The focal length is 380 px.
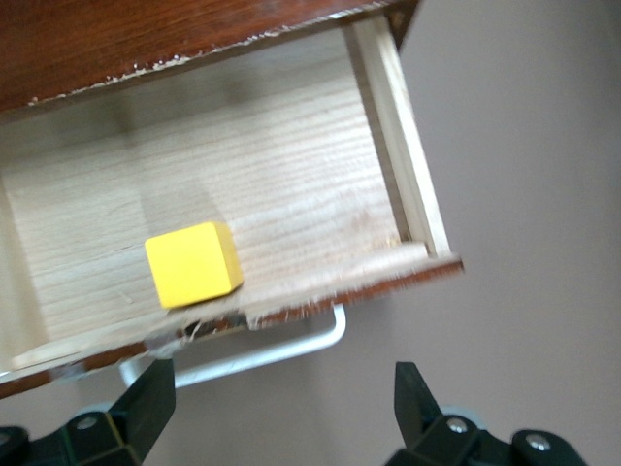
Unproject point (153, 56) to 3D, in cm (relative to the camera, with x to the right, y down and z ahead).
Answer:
(-9.2, -10.3, 21.5)

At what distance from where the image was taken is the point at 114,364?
0.233 meters

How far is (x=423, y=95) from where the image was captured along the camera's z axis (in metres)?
0.413

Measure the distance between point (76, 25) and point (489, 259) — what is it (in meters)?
0.408

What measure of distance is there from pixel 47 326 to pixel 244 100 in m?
0.242

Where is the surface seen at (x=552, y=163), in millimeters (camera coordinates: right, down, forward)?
(264, -78, 411)

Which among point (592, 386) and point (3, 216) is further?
point (592, 386)

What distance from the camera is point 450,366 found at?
401 millimetres

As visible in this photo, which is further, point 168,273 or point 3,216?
point 3,216

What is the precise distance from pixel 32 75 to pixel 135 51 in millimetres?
60

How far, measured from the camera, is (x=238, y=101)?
0.301m

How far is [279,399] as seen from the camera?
399mm

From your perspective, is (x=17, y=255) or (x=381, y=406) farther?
(x=381, y=406)

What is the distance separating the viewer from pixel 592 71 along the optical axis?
41.6 centimetres

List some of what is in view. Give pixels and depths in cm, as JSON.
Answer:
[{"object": "block", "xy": [192, 264], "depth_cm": 25.0}, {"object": "handle", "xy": [281, 349], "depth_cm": 27.3}, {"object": "tray", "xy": [291, 175], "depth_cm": 30.2}]

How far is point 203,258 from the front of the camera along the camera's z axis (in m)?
0.250

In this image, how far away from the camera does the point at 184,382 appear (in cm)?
27.1

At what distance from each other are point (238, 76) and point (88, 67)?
11.5 centimetres
